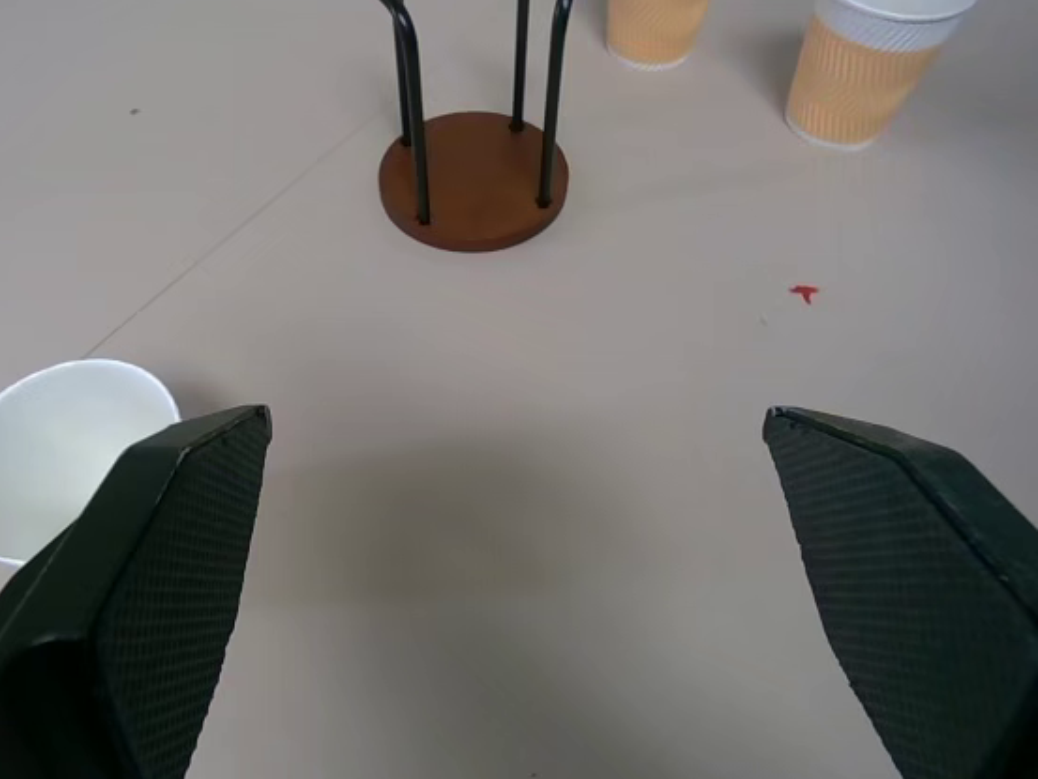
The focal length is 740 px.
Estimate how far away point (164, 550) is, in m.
0.069
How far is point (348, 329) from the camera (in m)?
0.360
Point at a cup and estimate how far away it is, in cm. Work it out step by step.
Pixel: (894, 0)
Endpoints: (814, 3), (920, 78)
Size in pixels = sqrt((920 - 814)^2 + (78 - 3)^2) = 130 px
Actual size: about 6.6 cm
Depth = focal length * actual size / size in pixels = 740 * 6.6 / 130 = 37.6 cm
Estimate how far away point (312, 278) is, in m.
0.379
